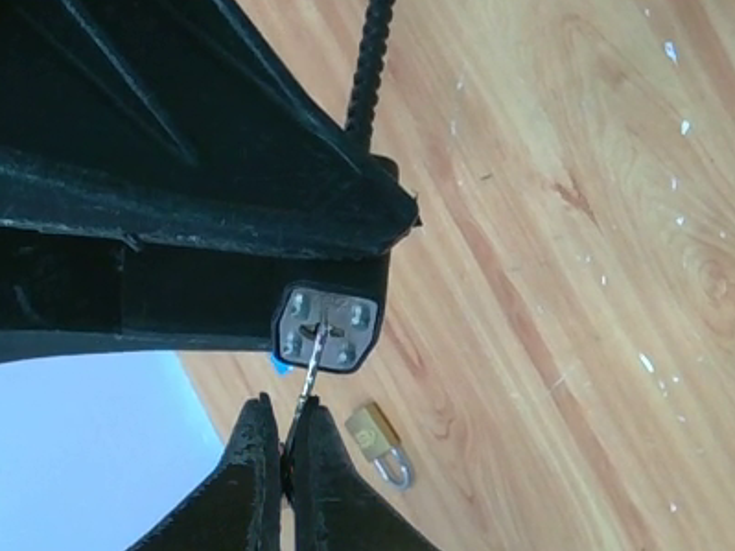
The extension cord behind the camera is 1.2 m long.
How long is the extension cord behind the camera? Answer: 1.2 m
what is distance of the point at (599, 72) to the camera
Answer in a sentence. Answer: I'd say 0.307m.
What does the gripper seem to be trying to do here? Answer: Putting a thin metal piece into a slot
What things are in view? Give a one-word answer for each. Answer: Gripper, padlock, plate, screws, table
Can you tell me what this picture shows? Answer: A black gripper holds a thin silvery piece up to a slot in a metal plate on a black object, with a brass padlock lying on the wood-patterned surface below.
